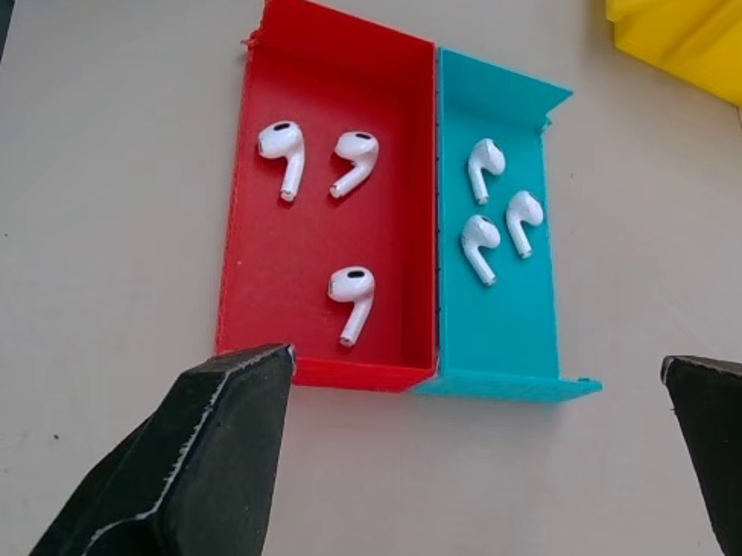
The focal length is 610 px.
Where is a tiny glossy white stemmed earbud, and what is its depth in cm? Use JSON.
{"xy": [359, 148], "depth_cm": 24.8}
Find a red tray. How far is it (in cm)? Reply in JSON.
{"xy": [332, 72], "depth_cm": 26.5}
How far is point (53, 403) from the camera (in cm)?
19.0
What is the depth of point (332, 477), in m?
0.22
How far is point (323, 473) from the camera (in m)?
0.22
